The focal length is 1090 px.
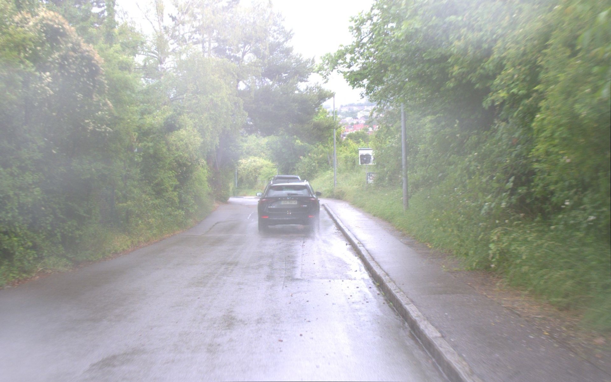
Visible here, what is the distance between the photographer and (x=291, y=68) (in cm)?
5871

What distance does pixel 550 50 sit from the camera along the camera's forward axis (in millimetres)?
10200

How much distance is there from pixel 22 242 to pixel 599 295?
28.6ft

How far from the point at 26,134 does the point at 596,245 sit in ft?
30.7

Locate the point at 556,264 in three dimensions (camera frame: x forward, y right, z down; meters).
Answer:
(11.16, 2.59, 0.78)

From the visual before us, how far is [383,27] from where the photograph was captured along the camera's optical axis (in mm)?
23549

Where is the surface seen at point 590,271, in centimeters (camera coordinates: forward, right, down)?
(1039, 274, 80)

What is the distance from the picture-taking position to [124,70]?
19004mm

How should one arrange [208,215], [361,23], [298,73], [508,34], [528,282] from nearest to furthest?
[508,34] < [528,282] < [361,23] < [208,215] < [298,73]

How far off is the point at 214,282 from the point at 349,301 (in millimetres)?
2622

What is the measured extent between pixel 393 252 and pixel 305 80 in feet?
126

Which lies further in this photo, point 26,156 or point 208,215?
point 208,215

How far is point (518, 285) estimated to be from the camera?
12.7 meters

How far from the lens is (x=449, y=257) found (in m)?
18.3

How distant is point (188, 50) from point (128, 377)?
29.1 meters

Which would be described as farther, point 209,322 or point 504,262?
point 504,262

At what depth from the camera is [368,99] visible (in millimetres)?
24174

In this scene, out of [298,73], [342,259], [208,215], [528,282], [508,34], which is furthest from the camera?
[298,73]

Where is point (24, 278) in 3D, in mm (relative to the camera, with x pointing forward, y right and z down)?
(15538, -3977, 1296)

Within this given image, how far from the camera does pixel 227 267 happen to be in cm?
1870

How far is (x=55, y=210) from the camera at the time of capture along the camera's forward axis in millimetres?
18098

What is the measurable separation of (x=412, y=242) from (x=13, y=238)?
935cm

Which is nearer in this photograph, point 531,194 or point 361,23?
point 531,194
